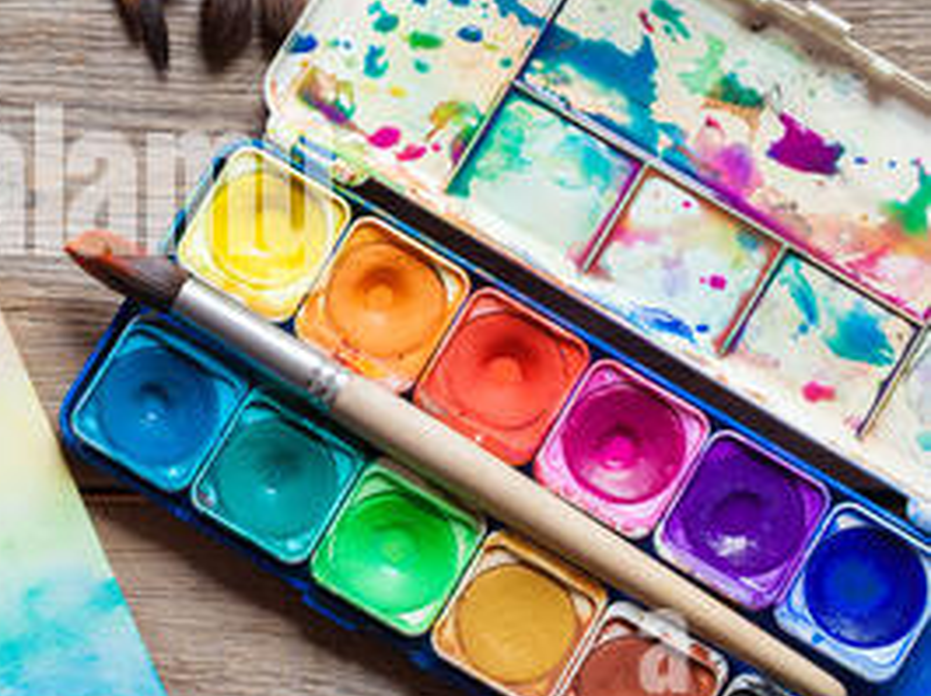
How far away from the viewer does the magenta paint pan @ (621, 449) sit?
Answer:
0.578m
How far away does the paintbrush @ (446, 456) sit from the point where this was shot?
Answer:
0.559m
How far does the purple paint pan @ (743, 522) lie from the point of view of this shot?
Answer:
0.574m
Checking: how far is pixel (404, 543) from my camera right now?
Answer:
0.574m
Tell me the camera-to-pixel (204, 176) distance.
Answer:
0.588m
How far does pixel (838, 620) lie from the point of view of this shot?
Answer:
0.572m
